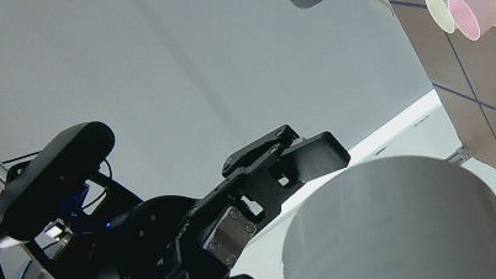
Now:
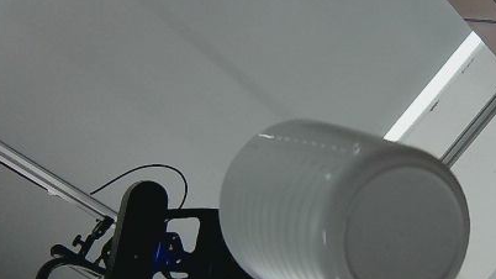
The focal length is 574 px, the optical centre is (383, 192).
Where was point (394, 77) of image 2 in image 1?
[349, 114]
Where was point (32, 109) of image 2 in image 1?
out of view
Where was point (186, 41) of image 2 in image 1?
[148, 26]
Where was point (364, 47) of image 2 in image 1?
[327, 78]
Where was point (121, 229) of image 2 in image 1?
moved
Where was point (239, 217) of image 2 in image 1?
moved
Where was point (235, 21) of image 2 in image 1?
[203, 19]
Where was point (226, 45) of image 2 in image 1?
[188, 40]
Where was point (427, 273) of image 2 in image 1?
moved
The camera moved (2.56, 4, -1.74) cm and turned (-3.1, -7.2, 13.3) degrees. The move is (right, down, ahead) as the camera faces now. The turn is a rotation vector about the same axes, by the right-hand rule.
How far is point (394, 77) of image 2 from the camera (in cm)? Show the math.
Match in image 1: (349, 114)
Lens distortion: small
Without the rotation = (349, 114) rotated by (3.1, 7.2, -13.3) degrees = (400, 84)
Shift in y = 84 - 77 = 7 px, too small to triangulate
Estimated depth ~ 267.1 cm
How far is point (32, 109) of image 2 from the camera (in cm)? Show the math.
Match in image 1: out of view, so can't triangulate
Estimated depth ~ 226.4 cm
